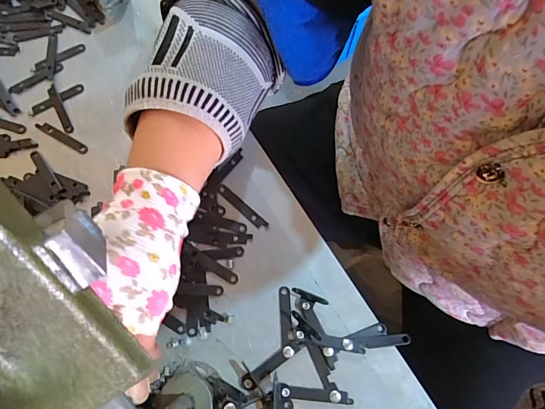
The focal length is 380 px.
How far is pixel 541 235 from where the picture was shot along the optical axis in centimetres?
23.0

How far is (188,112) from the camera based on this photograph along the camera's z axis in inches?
10.15

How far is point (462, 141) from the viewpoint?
0.830 feet

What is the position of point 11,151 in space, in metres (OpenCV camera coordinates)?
(-0.233, -0.047, 0.340)

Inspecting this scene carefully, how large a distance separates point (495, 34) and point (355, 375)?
239 millimetres

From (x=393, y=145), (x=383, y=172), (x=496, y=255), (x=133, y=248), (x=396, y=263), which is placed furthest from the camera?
(x=396, y=263)

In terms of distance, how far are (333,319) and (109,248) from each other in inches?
6.99

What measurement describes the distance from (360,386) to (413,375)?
0.041 m

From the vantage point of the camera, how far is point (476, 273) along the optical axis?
300 mm

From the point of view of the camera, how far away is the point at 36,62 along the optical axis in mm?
366

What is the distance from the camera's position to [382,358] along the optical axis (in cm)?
28.9

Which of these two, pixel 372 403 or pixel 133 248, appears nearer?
pixel 133 248

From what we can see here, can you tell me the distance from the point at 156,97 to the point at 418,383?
280 millimetres

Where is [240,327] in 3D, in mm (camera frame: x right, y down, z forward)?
(-25, 96, 298)

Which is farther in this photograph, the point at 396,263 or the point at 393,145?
the point at 396,263

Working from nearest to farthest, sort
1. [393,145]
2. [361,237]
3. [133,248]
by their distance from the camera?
[133,248] < [393,145] < [361,237]

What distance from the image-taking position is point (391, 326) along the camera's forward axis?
1.972 ft

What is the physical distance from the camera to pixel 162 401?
0.277 meters

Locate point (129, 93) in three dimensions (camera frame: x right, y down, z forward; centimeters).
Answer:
(-10.4, -8.0, 27.8)

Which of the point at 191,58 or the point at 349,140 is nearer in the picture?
the point at 191,58

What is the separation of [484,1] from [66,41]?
0.363 metres

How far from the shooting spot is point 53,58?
367 millimetres

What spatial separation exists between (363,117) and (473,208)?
4.68 inches
